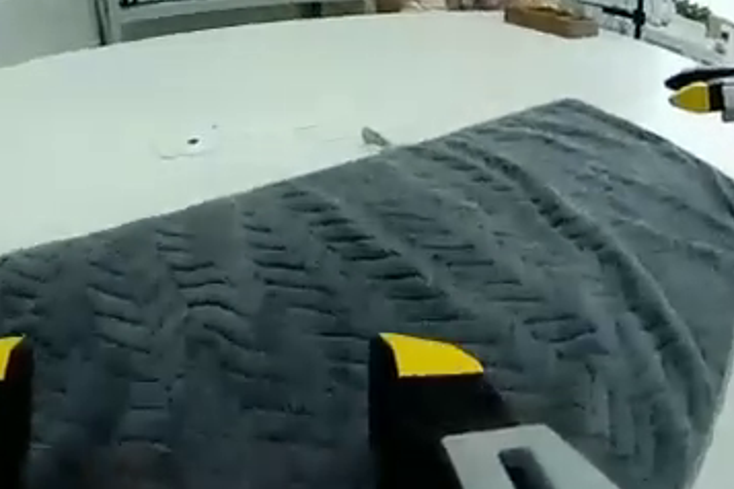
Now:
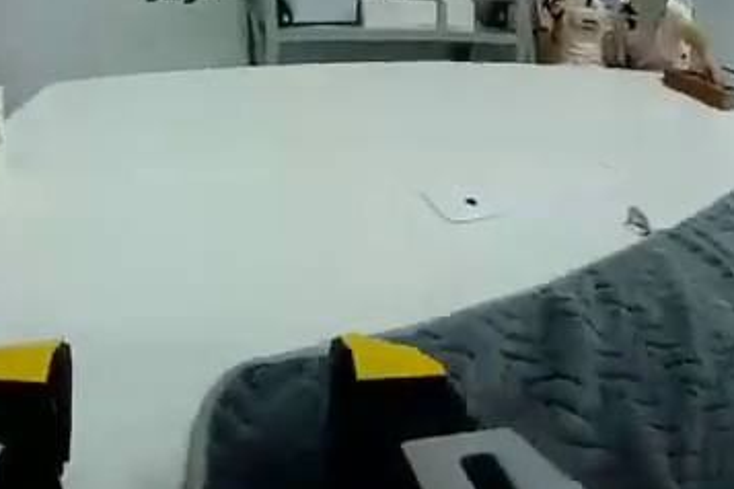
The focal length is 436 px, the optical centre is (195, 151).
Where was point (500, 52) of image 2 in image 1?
[346, 8]
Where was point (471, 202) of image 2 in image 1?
[193, 141]
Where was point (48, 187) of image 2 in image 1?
out of view
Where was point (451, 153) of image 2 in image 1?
[204, 106]
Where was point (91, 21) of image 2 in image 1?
out of view
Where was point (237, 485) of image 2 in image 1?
out of view
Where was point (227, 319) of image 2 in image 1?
out of view
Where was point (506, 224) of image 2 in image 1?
[222, 159]
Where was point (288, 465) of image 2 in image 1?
out of view
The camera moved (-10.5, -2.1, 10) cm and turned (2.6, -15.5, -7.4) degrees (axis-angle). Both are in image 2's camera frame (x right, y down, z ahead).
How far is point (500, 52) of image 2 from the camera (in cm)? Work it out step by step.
In image 1: (346, 8)
Lens distortion: too large to triangulate
Depth by eye: about 243.7 cm
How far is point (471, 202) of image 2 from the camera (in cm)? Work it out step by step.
In image 1: (193, 141)
Lens distortion: too large to triangulate
Depth by eye: about 28.7 cm
